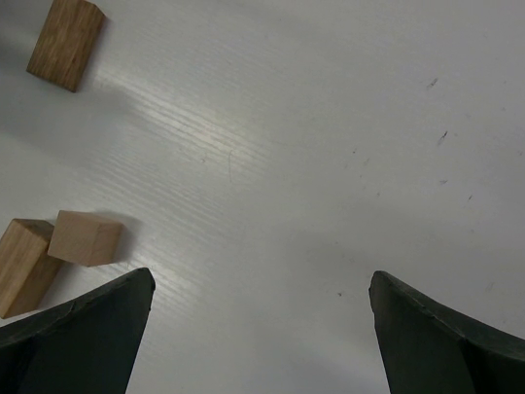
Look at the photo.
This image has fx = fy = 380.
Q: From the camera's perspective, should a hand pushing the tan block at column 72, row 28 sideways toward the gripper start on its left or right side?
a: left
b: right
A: a
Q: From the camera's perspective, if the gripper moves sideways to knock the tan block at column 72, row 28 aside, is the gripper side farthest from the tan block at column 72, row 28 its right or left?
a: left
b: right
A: b
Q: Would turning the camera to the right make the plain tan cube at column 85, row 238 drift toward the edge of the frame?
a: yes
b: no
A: a
